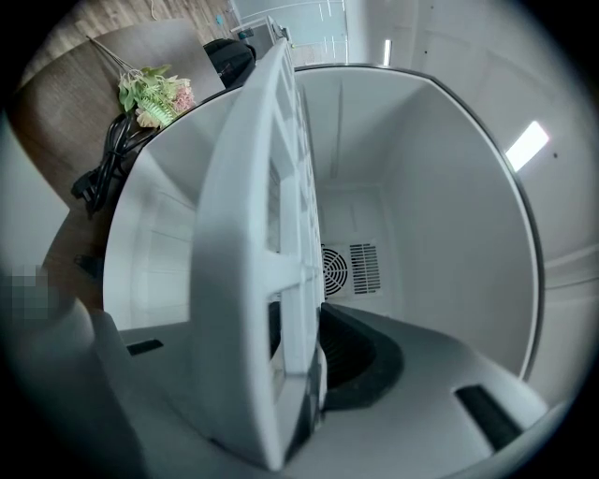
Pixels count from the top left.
depth to the round fan grille @ (336, 270) (centimetres):
22.7
depth to the surface at (322, 157) (centimetres):
20.5
depth to the surface at (374, 275) (centimetres):
22.2
depth to the surface at (411, 134) (centimetres):
13.1
depth to the surface at (318, 122) (centimetres):
14.6
